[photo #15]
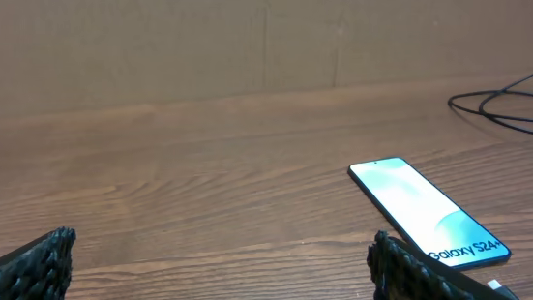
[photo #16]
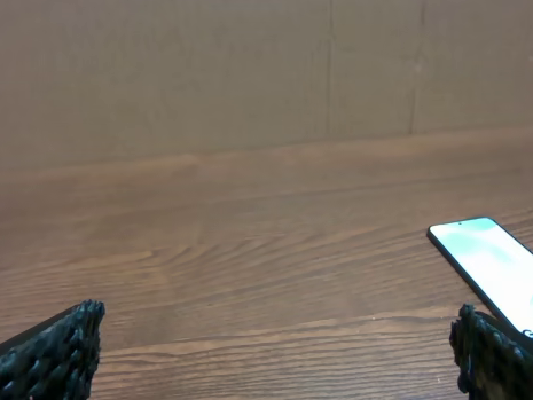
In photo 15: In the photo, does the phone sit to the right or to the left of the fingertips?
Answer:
Right
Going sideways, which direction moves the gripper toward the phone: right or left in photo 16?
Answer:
Right
